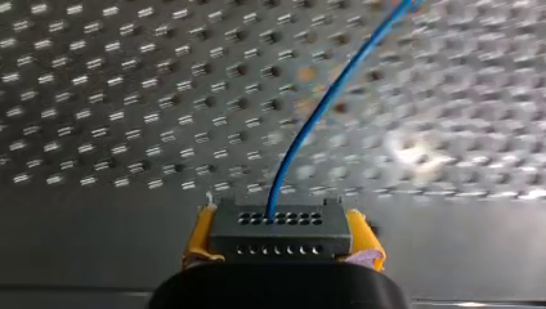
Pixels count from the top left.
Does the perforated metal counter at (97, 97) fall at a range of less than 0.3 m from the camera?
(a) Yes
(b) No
a

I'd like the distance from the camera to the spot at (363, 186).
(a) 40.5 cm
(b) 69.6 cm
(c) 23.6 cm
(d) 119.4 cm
c

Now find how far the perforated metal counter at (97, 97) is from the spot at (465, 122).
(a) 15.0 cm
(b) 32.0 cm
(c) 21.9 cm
c

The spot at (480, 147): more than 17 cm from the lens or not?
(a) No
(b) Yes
b

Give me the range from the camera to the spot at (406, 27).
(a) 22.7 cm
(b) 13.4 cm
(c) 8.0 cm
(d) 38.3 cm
a

